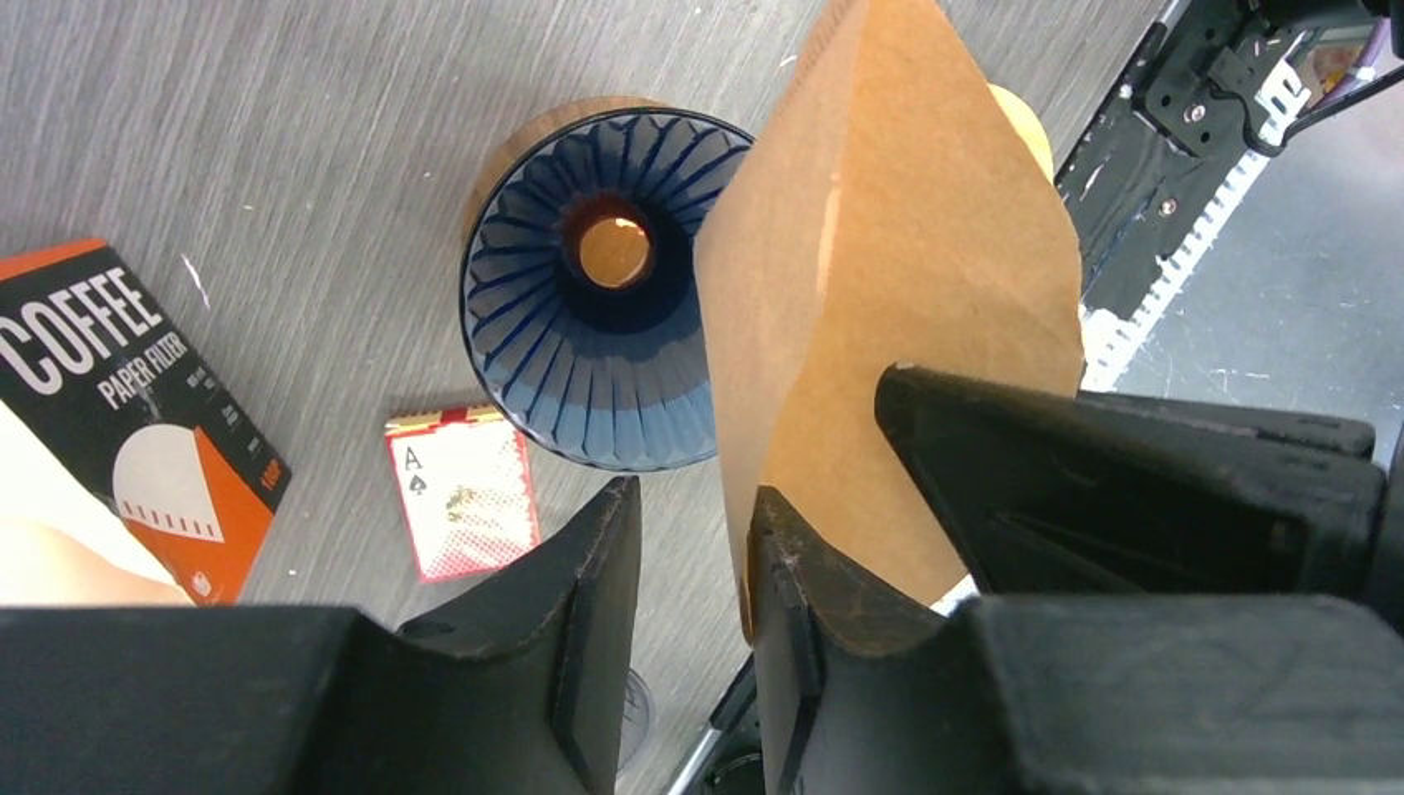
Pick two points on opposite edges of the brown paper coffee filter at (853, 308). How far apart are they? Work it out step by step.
Physical span ≈ 7.9 cm
Edge pixels: (706, 327), (1078, 280)
Span in the image = √((1078 − 706)² + (327 − 280)²) = 375 px
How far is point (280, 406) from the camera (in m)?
0.352
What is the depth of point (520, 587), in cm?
8.5
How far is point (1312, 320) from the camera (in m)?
0.509
